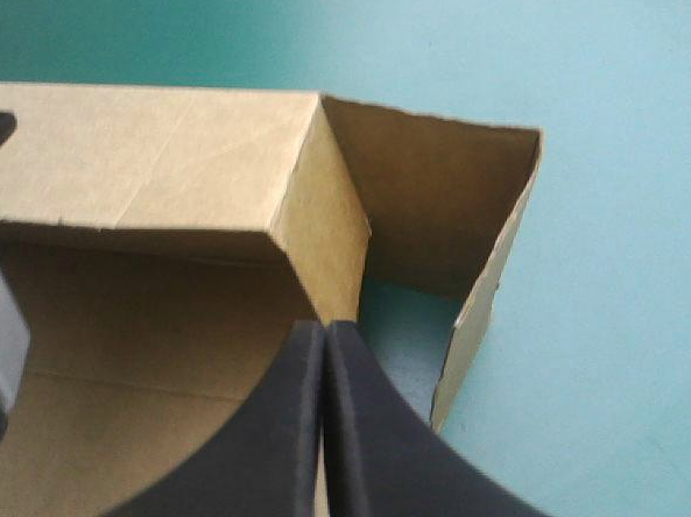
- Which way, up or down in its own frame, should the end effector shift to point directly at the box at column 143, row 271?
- down
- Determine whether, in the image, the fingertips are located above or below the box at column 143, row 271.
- below
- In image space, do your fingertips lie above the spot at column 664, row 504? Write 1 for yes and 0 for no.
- 1
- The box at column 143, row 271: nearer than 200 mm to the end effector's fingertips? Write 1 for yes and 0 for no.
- 0
